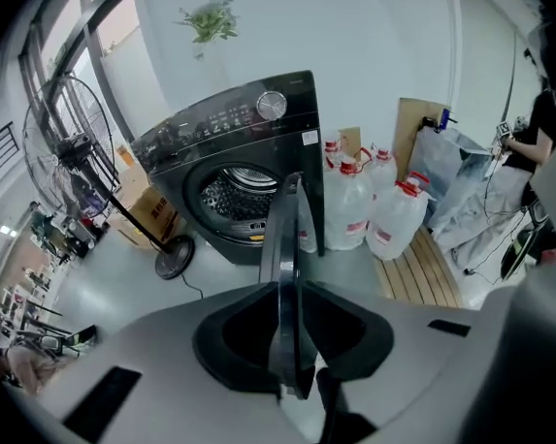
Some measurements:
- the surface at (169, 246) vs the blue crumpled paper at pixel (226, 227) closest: not in the image
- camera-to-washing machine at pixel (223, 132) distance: 31.0 cm
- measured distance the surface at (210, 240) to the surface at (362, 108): 129.4 cm
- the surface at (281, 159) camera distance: 37.3 cm
